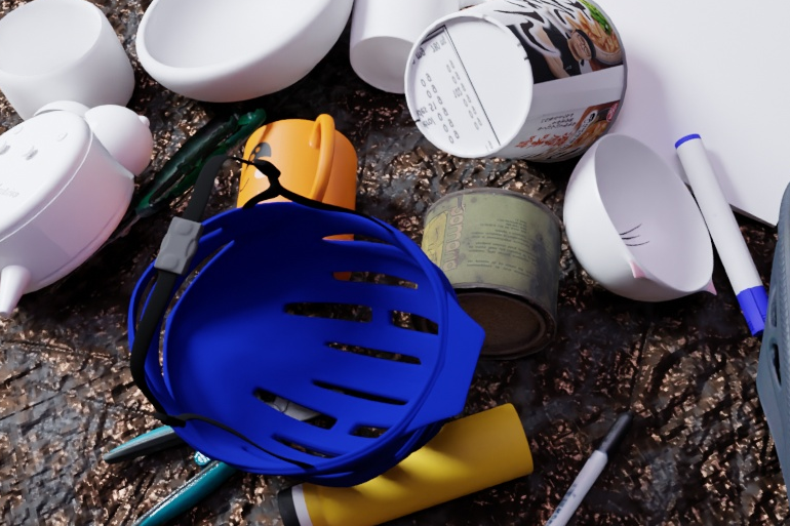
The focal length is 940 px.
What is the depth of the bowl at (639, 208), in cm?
61.0
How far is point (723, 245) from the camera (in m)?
0.611
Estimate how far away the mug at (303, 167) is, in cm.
62.1
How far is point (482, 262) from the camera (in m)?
0.553
